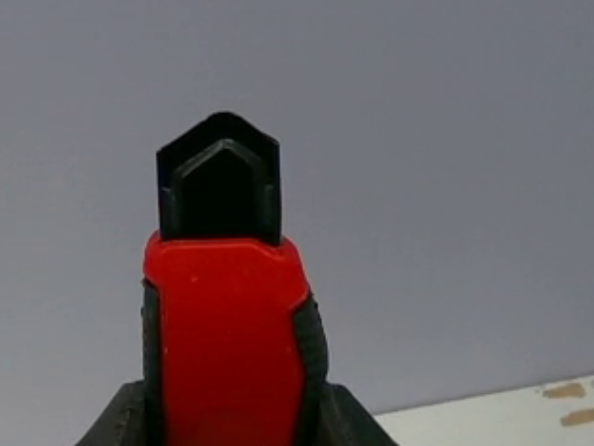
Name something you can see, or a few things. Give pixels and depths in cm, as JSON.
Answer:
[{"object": "red utility knife", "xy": [227, 323], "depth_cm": 12.6}]

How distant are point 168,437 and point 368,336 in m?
0.26

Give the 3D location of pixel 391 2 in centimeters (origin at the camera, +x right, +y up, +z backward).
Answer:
(3.1, 7.4, -26.2)

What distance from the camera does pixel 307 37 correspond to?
26.3 cm

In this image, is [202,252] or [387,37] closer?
[202,252]

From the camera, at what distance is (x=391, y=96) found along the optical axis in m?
0.29

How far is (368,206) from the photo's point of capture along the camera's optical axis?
320 millimetres

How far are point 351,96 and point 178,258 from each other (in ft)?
0.56

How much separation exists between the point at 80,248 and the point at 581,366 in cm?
30.6

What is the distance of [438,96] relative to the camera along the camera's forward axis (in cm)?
29.2

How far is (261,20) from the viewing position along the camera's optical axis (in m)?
0.25

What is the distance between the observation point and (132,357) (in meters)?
0.34

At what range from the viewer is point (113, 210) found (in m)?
0.29

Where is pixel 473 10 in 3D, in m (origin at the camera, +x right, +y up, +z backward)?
(0.061, 0.073, -0.272)

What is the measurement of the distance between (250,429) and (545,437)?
340 mm

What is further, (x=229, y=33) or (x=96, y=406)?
(x=96, y=406)

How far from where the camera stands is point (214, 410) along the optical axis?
128mm

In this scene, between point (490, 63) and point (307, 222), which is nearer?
point (490, 63)
